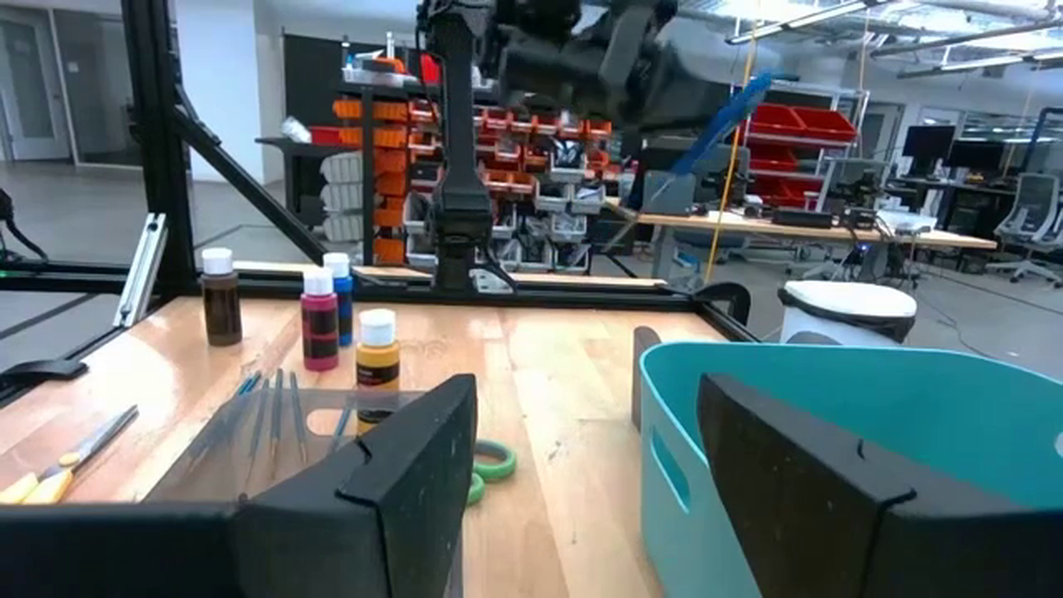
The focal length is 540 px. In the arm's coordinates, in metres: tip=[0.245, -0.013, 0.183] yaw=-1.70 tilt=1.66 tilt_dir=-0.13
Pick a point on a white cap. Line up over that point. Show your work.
White cap: at (377, 318)
Where the gripper would land: below the picture
Offset right in the picture ≈ -0.130 m
Offset up in the picture ≈ 0.311 m
Picture right, in the arm's axes = (cos(yaw), sin(yaw)) = (cos(-1.70), sin(-1.70)) = (-0.129, -0.992)
Picture up, in the arm's axes = (-sin(yaw), cos(yaw)) = (0.992, -0.129)
Move = offset right · picture right + offset up · picture up = -0.130 · (-0.129, -0.992) + 0.311 · (0.992, -0.129) = (0.325, 0.089) m
Goal = tip + move = (0.245, -0.013) + (0.325, 0.089) = (0.570, 0.076) m
Distance to move = √(0.325² + 0.089²) = 0.337 m
Lined up to begin with (within 0.02 m)? 0.337 ≥ 0.02, so no
